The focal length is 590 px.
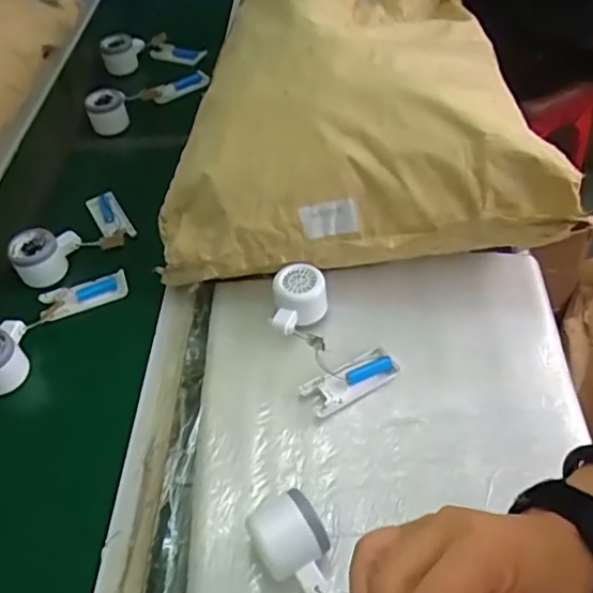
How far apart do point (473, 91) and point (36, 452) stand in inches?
27.10

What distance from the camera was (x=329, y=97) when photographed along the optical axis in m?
0.611

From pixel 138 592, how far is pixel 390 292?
391 mm

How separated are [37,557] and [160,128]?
64.7cm

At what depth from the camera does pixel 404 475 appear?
21.85 inches

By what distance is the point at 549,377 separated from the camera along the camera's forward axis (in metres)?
0.599

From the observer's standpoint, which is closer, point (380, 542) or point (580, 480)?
point (380, 542)

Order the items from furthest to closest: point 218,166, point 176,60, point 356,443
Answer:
point 176,60 > point 218,166 > point 356,443

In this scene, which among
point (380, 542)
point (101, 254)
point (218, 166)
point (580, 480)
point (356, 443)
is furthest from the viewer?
point (101, 254)

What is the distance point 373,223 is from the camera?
626 millimetres

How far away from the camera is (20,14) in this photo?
39.44 inches

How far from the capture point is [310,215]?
24.45 inches

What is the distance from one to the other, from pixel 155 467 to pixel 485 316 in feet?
1.278

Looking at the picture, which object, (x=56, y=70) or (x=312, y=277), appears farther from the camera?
(x=56, y=70)

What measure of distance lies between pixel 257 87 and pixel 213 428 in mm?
363

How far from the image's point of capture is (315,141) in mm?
606

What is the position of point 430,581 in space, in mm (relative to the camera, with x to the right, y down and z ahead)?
(57, 121, 251)

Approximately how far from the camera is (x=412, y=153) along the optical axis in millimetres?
587

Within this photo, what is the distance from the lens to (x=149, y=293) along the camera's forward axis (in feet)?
2.388

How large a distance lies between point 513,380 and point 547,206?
0.586 ft

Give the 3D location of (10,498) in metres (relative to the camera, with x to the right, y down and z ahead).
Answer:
(-0.370, 0.260, 0.765)

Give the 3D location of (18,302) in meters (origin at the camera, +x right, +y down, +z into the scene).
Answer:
(-0.341, 0.007, 0.729)
